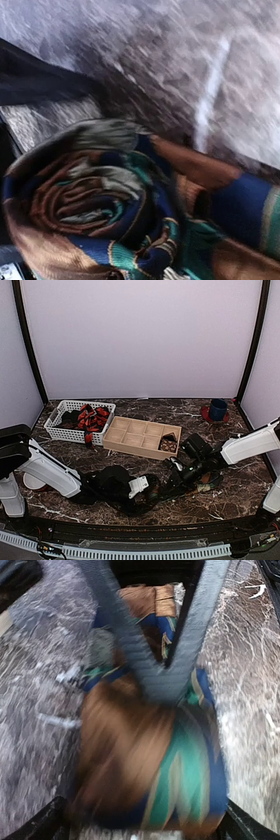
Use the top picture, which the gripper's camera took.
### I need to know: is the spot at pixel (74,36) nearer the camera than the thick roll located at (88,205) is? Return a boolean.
False

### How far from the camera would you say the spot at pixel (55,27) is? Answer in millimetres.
140 mm

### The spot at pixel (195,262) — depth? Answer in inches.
3.3 in

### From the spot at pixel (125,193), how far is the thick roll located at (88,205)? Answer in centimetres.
1.3 cm

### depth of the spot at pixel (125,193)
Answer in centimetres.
8.9 cm

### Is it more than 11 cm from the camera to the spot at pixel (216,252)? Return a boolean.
False

